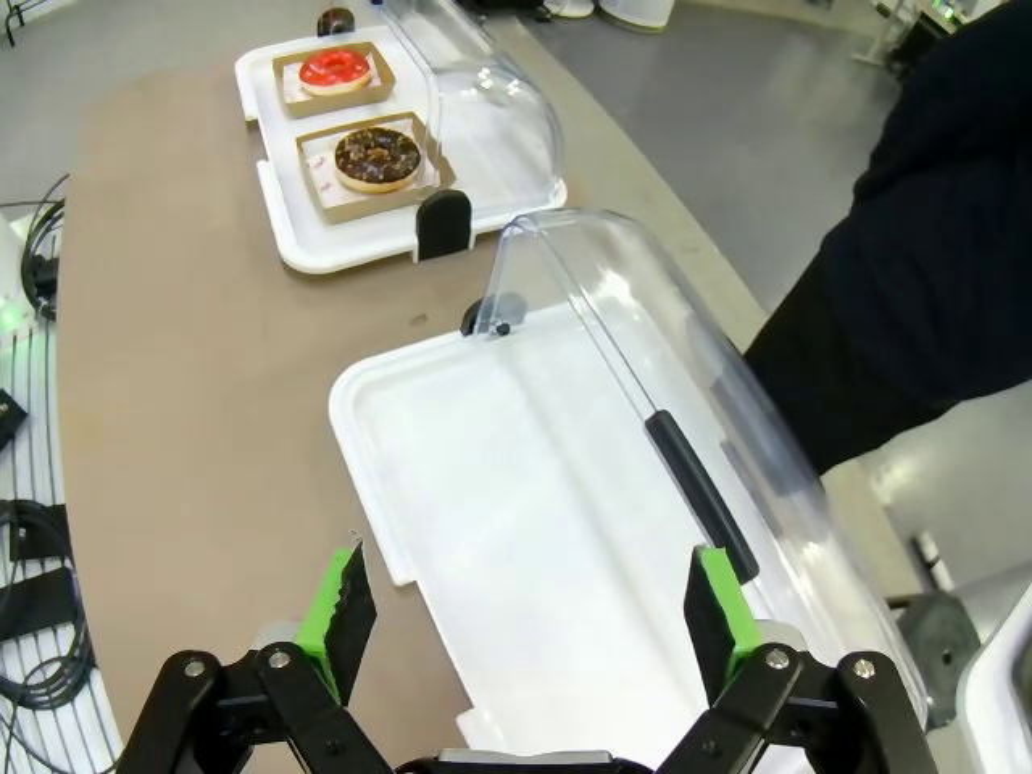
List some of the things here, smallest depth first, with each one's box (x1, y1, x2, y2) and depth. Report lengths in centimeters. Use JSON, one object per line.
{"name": "white tray with lid", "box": [329, 211, 924, 766], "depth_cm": 46.6}
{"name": "brown cardboard tray", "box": [295, 111, 455, 224], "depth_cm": 53.3}
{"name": "chocolate donut", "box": [334, 127, 421, 194], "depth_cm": 57.3}
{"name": "brown cardboard tray", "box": [273, 42, 395, 118], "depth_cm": 60.9}
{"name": "red frosted donut", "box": [300, 50, 371, 95], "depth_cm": 63.4}
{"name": "white tray with lid", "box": [235, 0, 566, 274], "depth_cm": 65.3}

